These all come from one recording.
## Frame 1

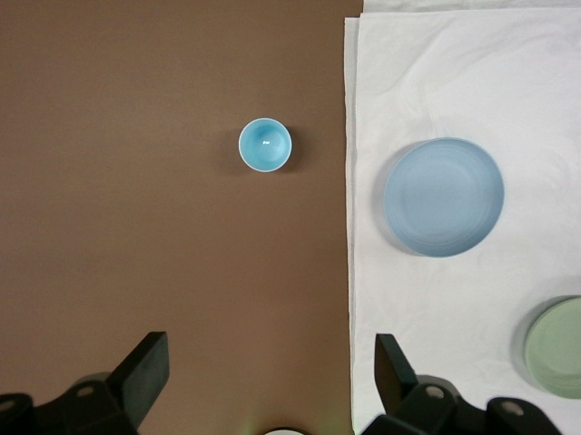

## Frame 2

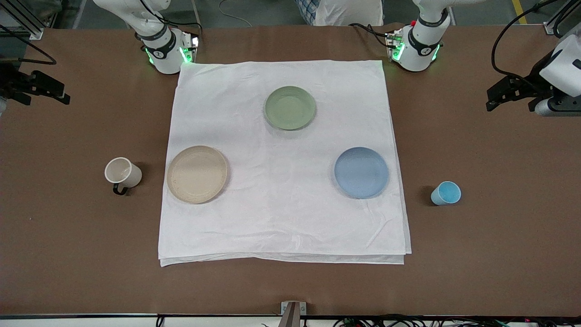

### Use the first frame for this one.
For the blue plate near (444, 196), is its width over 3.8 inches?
yes

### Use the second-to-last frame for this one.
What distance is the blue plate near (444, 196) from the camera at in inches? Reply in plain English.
Roughly 23.3 inches from the viewpoint.

